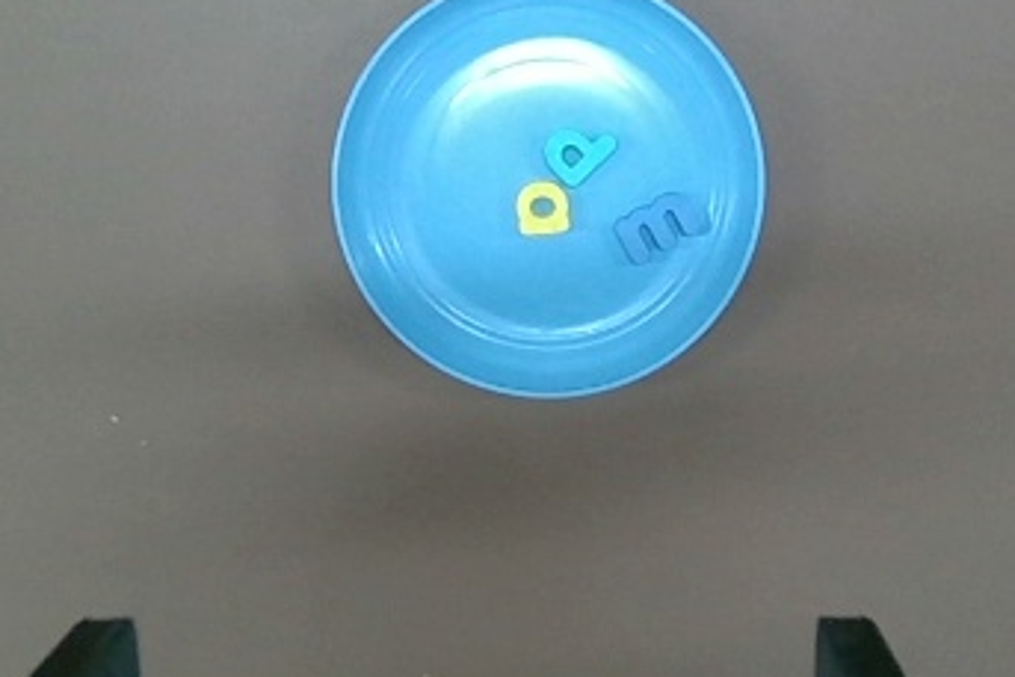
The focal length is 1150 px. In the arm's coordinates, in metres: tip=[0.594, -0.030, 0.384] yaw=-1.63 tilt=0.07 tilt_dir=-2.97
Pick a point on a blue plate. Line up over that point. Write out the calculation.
Blue plate: pixel (548, 152)
Going straight down, the gripper lands at: (519, 221)
Gap right in the image ~ 0.014 m
Gap up in the image ~ 0.032 m
Image right, in the arm's axes = (cos(yaw), sin(yaw)) = (cos(-1.63), sin(-1.63)) = (-0.059, -0.998)
Image up, in the arm's axes = (-sin(yaw), cos(yaw)) = (0.998, -0.059)
Move = gap right * image right + gap up * image up = 0.014 * (-0.059, -0.998) + 0.032 * (0.998, -0.059) = (0.031, -0.016) m
New position = tip + move = (0.594, -0.030) + (0.031, -0.016) = (0.625, -0.046) m
Distance to move = sqrt(0.031**2 + (-0.016)**2) = 0.035 m
Lined up before the move (within 0.02 m)? 0.035 >= 0.02, so no
